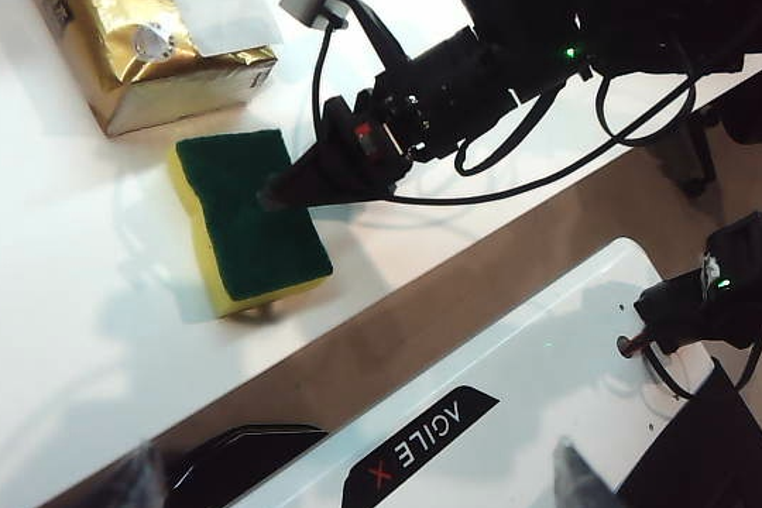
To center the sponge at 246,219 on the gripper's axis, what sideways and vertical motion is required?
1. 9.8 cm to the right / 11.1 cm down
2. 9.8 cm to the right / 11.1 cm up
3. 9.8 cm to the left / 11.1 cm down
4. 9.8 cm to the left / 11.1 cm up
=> 3
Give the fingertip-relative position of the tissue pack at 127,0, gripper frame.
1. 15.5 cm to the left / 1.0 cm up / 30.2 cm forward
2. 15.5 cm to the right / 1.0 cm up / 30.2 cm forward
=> 1
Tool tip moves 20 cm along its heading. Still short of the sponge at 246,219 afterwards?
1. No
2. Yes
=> 2
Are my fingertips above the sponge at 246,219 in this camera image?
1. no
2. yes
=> 1
